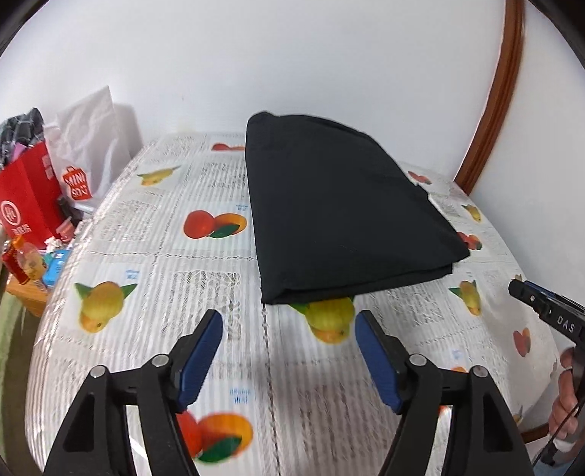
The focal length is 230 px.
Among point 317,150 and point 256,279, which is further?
point 317,150

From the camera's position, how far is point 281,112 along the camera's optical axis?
49.2cm

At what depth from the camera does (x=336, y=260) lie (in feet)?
0.732

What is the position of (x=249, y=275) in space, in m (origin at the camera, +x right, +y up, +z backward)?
(-0.045, -0.039, -0.241)

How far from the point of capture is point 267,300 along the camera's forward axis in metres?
0.215

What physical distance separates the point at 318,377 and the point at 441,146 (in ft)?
2.309

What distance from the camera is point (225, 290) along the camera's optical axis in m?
0.223

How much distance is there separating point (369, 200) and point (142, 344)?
0.295 m

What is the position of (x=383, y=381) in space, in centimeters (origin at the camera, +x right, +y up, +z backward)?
(3.4, -5.2, -7.0)

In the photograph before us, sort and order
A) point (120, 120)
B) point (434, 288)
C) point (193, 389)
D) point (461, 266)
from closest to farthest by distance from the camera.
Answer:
point (193, 389) → point (434, 288) → point (461, 266) → point (120, 120)

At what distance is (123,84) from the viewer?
0.359m

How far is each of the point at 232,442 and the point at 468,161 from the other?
0.880 metres

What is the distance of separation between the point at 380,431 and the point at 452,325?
0.166 meters

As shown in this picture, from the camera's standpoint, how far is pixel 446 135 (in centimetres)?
53.7

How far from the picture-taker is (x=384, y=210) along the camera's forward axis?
0.894ft

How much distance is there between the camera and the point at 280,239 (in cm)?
23.6

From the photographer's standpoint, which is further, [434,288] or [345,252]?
[434,288]

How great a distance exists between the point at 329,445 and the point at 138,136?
27.20 inches

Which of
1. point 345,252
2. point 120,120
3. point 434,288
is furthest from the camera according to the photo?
point 120,120

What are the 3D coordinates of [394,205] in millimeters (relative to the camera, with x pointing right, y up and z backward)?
(132, 43, -281)

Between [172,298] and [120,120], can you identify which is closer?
[172,298]

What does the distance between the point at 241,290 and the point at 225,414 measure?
12.1 centimetres

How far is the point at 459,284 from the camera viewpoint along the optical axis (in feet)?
0.934
